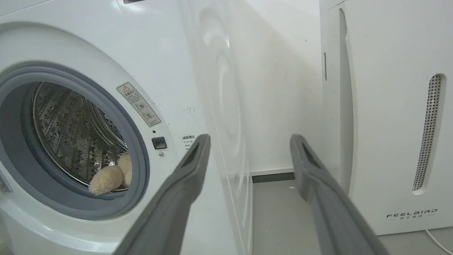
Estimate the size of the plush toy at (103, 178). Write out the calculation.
Actual size ~ 5.9 cm
Endpoints: (100, 170), (110, 191)
Apparent size = sqrt((110 - 100)**2 + (191 - 170)**2) = 23 px
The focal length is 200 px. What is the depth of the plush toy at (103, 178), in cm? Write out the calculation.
Depth = focal length * actual size / apparent size = 200 * 5.9 / 23 = 51.3 cm
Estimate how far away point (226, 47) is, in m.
0.638
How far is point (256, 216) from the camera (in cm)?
78.7
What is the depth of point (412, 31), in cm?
39.2
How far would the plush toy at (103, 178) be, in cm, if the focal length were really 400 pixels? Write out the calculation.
Depth = focal length * actual size / apparent size = 400 * 5.9 / 23 = 102.6 cm
